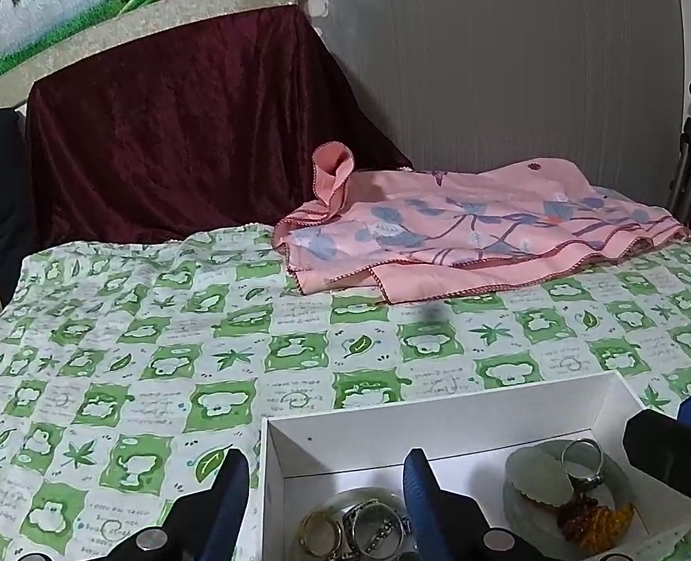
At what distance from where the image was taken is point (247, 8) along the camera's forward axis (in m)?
0.554

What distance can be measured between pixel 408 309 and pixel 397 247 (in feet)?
0.295

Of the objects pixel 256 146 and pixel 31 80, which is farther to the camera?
pixel 31 80

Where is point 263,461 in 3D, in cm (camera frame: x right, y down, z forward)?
(-3.3, 7.2, 15.4)

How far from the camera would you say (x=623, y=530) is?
4.36 inches

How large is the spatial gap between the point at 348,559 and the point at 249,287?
27.6 centimetres

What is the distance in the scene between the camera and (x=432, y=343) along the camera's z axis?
0.287 metres

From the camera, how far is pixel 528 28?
600 millimetres

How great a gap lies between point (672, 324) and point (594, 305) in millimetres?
82

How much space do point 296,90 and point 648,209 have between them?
50.5 centimetres

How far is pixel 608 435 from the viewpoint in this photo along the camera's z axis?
18.4 cm

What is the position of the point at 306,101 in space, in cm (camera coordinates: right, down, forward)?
(-4.3, -21.4, 46.4)

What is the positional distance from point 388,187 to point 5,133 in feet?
2.294

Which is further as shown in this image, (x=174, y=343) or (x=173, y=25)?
(x=173, y=25)

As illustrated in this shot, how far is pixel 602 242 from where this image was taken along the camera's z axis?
0.395 meters

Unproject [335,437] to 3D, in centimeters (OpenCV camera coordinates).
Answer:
(-0.4, 7.2, 18.3)

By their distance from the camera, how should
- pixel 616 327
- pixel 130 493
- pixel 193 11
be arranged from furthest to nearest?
pixel 193 11, pixel 616 327, pixel 130 493

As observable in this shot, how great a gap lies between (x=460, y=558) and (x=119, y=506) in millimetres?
192

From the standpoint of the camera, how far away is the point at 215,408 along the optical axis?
24.4cm

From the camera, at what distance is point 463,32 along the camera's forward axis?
24.08 inches

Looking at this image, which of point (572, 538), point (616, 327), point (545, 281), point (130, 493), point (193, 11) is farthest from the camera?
point (193, 11)

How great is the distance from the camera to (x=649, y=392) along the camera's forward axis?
222mm

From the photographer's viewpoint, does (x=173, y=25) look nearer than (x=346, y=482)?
No
